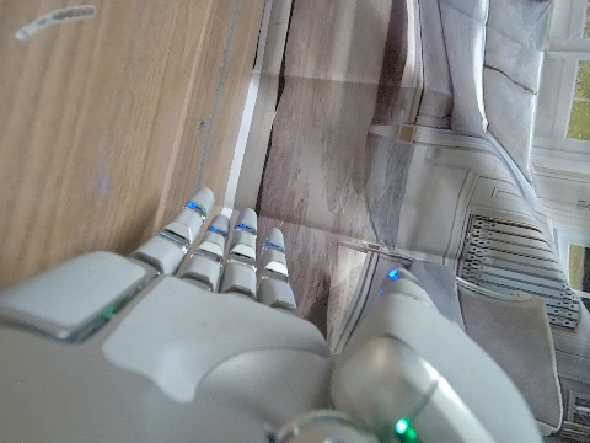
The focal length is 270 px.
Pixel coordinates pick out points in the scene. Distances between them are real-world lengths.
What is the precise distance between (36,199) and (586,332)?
0.679m

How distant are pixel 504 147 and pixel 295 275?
1.471 feet

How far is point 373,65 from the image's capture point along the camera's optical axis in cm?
46.0

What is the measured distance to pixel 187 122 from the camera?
0.222m

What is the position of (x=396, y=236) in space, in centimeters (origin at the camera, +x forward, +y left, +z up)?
(47.4, -17.1, -2.5)

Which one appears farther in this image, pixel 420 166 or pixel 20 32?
pixel 420 166

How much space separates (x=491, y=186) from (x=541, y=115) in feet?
0.931

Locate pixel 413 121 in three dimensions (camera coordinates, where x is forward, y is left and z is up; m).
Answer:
(0.460, -0.192, 0.150)

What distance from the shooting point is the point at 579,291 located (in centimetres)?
56.4

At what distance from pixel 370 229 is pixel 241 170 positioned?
0.239 meters

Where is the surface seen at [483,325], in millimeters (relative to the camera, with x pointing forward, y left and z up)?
(460, -307, -158)

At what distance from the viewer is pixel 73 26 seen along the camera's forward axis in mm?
93

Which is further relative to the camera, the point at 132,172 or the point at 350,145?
the point at 350,145

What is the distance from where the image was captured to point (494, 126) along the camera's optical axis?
0.533 m

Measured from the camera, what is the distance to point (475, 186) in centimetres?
45.6

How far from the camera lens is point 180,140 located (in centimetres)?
21.2

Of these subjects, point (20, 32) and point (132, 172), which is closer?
point (20, 32)

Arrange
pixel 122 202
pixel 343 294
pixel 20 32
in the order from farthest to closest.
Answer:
pixel 343 294, pixel 122 202, pixel 20 32

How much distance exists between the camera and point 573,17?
60.2 centimetres

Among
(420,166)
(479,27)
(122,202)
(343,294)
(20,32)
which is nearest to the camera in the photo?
(20,32)

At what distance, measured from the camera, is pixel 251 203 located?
45.1 centimetres

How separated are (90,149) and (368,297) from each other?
0.400m

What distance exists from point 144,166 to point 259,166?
308 millimetres
